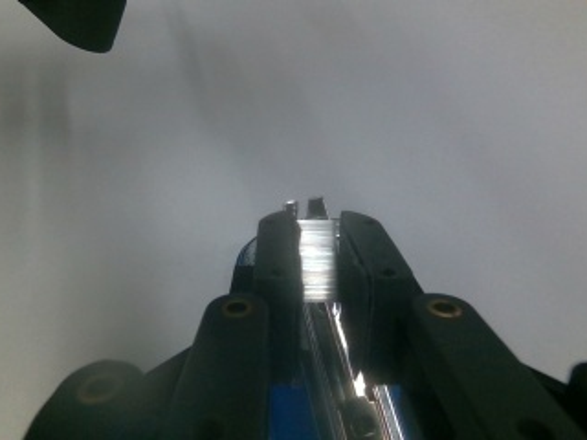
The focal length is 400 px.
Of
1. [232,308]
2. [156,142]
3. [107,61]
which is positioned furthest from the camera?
[107,61]

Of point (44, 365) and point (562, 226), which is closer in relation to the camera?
point (44, 365)

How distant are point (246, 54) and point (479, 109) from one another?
139 mm

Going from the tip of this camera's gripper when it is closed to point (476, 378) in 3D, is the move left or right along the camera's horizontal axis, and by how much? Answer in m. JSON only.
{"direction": "right", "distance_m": 0.019}

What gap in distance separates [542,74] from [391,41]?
89 millimetres

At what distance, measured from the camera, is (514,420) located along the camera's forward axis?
46 millimetres

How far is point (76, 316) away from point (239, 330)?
128mm

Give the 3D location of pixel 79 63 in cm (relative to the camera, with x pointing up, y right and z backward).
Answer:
(9.7, -13.2, -24.1)

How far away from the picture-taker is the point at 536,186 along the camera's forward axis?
7.64 inches

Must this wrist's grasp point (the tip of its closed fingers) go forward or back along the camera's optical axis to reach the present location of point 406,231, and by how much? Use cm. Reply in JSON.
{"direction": "forward", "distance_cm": 6.9}

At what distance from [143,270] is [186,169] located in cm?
5.6

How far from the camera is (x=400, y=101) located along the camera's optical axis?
22.3cm

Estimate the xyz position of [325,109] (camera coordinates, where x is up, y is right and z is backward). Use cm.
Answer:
(6.1, 1.8, -22.1)

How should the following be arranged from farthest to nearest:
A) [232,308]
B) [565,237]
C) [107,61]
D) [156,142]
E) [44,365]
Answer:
[107,61] > [156,142] > [565,237] > [44,365] > [232,308]

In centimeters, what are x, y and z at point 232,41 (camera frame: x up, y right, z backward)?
(11.4, -3.9, -25.2)

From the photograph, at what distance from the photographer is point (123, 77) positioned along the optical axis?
23.4 centimetres

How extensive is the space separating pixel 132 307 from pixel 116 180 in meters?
0.068

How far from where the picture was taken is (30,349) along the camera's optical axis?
153mm

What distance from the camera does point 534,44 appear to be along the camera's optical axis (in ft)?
0.814

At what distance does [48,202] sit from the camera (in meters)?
0.189

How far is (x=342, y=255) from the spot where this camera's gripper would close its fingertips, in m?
0.022

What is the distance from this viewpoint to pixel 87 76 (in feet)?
0.771

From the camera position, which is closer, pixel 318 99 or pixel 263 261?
pixel 263 261

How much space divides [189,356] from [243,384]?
1.1cm

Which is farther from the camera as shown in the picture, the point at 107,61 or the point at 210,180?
the point at 107,61

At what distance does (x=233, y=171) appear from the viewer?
0.651ft

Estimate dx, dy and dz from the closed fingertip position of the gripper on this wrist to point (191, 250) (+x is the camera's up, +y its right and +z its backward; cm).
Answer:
(-0.7, -5.0, -6.3)
